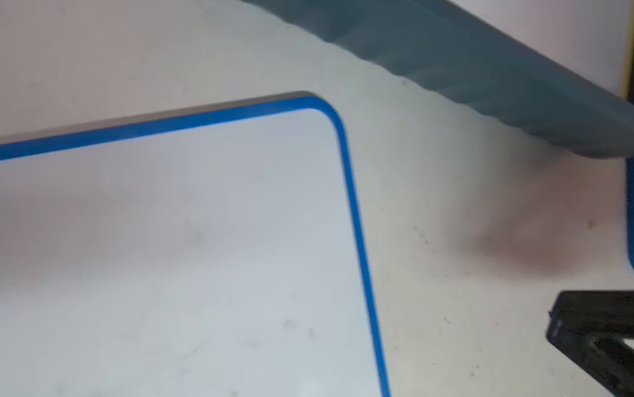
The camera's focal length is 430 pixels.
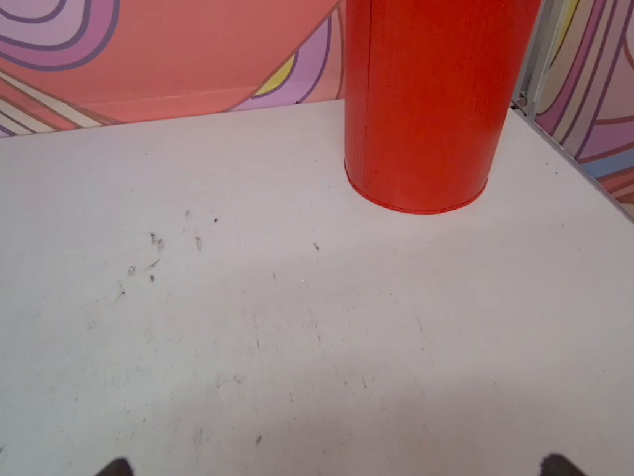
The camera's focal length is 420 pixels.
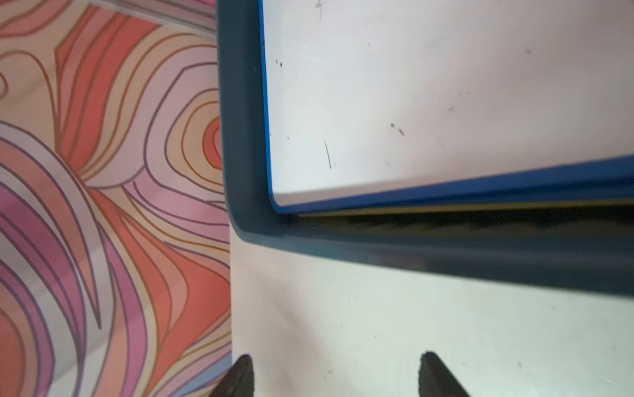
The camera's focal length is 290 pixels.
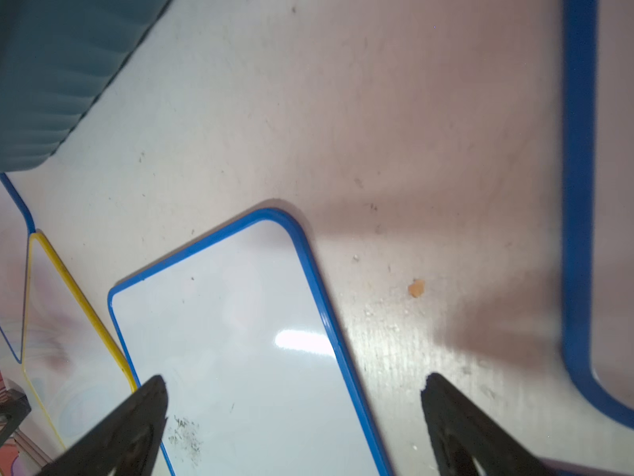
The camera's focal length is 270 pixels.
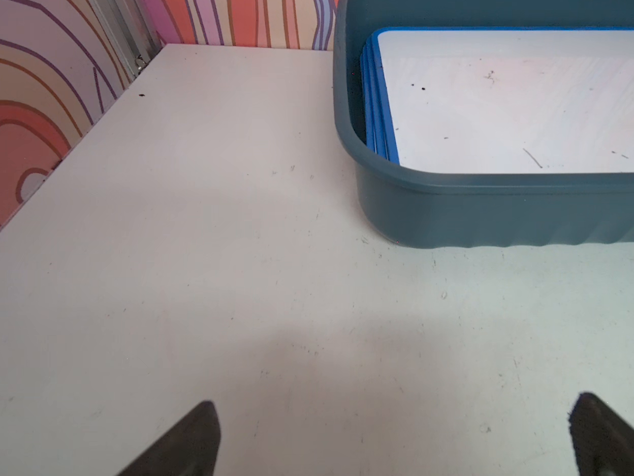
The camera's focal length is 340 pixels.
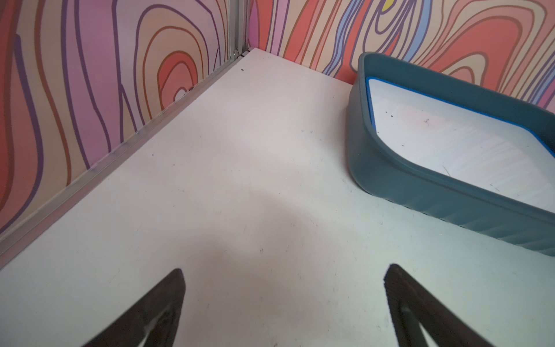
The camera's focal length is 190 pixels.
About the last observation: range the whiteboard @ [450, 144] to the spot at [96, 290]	40.0 centimeters
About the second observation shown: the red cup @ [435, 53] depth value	22.4 centimeters
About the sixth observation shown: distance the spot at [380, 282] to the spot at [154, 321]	17.8 centimeters
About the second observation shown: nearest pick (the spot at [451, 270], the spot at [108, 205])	the spot at [451, 270]
